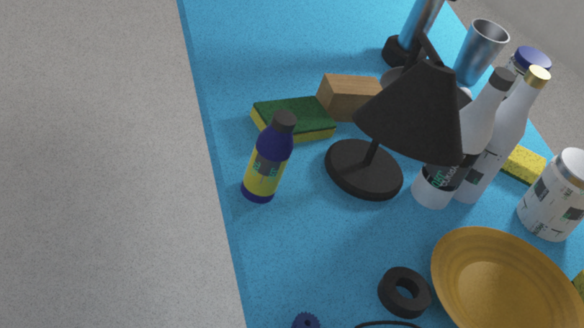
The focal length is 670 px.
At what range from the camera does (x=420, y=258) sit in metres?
0.90

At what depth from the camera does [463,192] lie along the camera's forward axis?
39.38 inches

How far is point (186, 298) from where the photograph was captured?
186.6 cm

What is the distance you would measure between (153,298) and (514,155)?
1118 millimetres

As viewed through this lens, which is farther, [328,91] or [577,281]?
[328,91]

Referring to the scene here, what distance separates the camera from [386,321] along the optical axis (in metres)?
0.80

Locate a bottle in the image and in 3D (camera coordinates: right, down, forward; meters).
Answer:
(269, 158), at (-0.028, -0.007, 0.830)

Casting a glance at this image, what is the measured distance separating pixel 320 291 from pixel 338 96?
337mm

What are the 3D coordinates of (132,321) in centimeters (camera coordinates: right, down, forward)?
(-41.9, 41.4, 176.9)

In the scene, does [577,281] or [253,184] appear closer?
[253,184]

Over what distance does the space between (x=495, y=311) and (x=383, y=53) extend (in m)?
0.55

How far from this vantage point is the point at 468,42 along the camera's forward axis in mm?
1220

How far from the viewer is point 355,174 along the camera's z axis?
957 millimetres

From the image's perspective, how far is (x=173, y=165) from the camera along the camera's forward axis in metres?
2.22

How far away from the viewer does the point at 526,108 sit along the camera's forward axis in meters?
0.91

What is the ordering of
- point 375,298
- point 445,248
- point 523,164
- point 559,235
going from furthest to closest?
point 523,164
point 559,235
point 445,248
point 375,298

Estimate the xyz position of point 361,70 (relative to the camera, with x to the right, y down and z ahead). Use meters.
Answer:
(0.124, -0.167, 1.195)

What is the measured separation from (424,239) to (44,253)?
125.8cm
